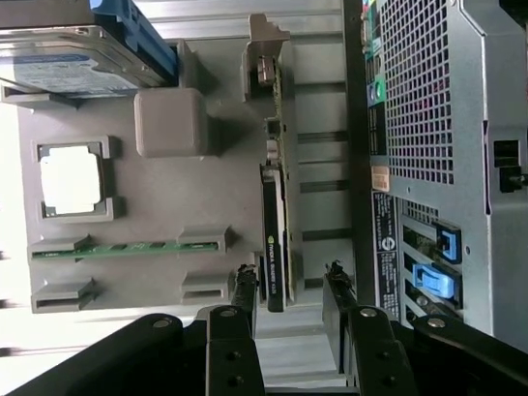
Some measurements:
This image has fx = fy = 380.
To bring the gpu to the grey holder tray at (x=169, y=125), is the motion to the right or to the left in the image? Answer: Left
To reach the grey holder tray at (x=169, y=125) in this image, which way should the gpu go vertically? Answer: Up
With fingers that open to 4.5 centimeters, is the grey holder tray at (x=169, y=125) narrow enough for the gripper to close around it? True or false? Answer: True
